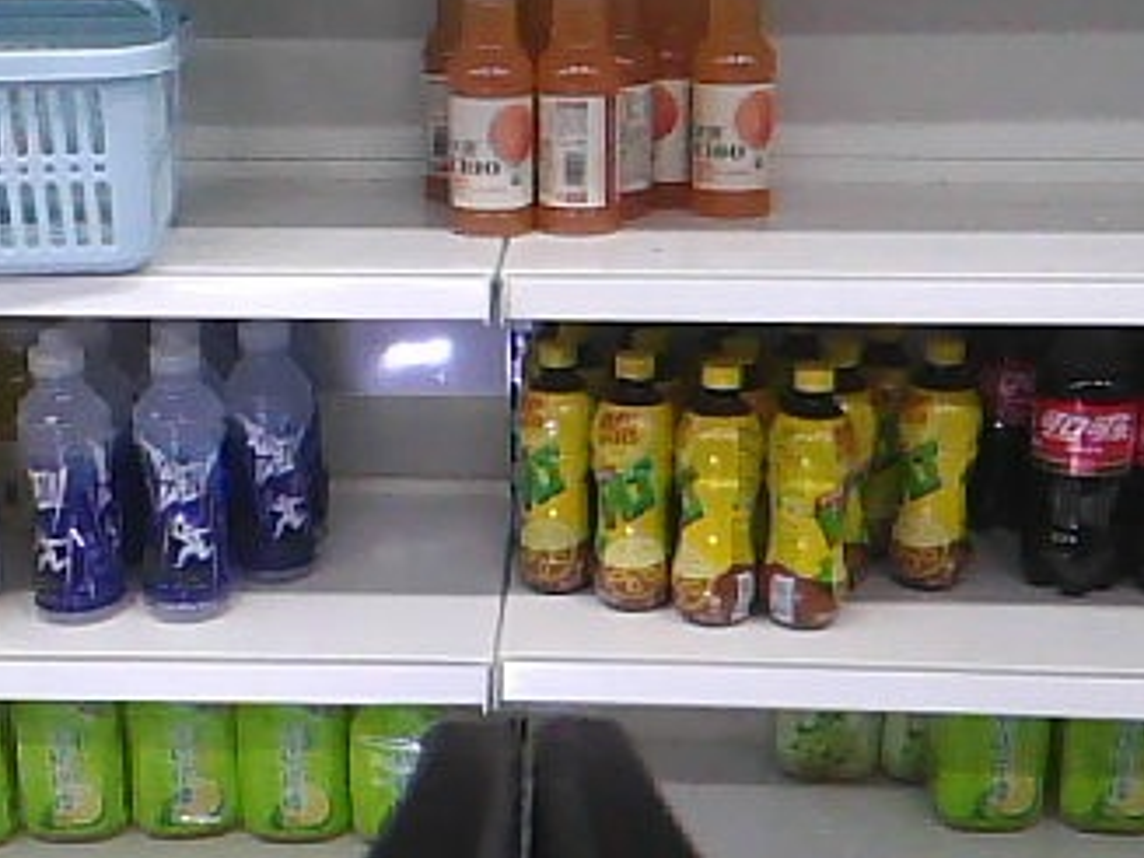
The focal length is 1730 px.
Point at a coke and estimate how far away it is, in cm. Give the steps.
Pixel: (1086, 383)
Endpoints: (1031, 456), (1132, 465)
Apparent span = √((1132 - 1031)² + (465 - 456)²) = 101 px
True span ≈ 7.6 cm
Depth = focal length × true span / apparent span = 1730 × 7.6 / 101 = 130.2 cm
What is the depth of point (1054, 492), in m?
1.361
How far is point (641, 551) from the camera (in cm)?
134.1
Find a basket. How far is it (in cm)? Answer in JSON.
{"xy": [29, 82], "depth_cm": 111.6}
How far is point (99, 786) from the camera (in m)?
1.498
